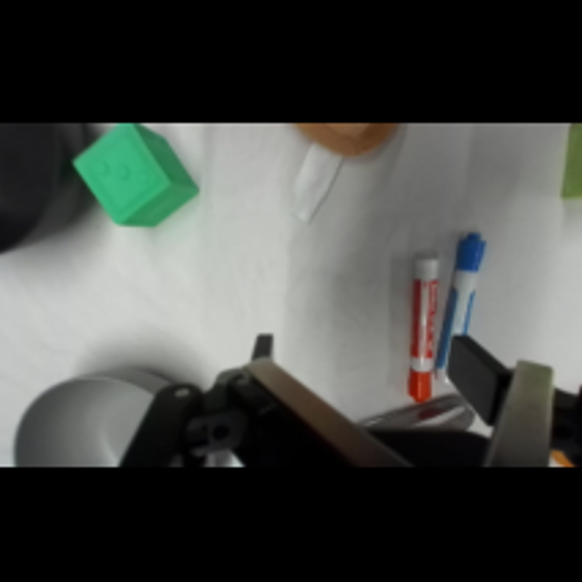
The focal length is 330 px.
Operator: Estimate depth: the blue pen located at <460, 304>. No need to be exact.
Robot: 27 centimeters
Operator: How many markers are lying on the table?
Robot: There are two markers on the table.
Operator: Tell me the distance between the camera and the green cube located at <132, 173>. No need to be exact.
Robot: 24 centimeters
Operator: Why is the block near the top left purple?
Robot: The block near the top left is actually green, not purple.
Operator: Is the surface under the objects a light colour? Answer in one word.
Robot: Yes
